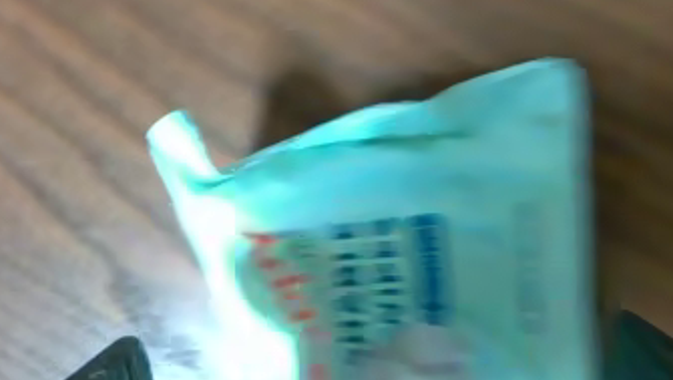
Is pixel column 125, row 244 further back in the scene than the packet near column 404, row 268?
yep
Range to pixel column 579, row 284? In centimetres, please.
Close to 11.5 cm.
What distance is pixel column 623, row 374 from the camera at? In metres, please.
Approximately 0.089 m.
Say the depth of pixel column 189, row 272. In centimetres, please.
About 14.9 cm.
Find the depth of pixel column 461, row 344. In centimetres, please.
I'd estimate 11.5 cm.
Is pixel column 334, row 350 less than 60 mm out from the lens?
nope
